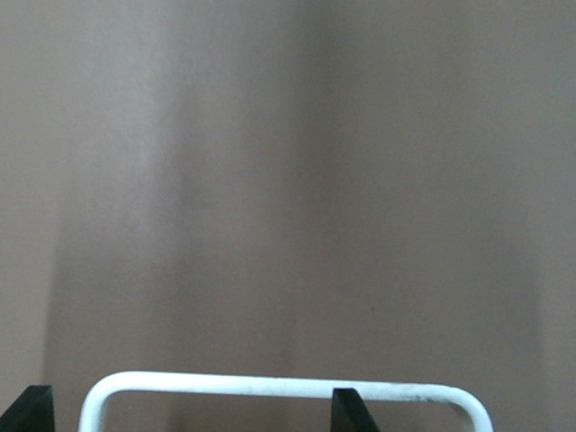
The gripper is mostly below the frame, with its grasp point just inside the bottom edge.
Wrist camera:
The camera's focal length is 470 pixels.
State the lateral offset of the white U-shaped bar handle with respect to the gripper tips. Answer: 12.7 centimeters to the right or so.
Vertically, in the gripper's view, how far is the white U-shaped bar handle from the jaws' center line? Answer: Offset is 3.0 centimeters down.
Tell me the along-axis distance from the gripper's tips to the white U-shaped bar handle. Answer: 4.9 centimeters.
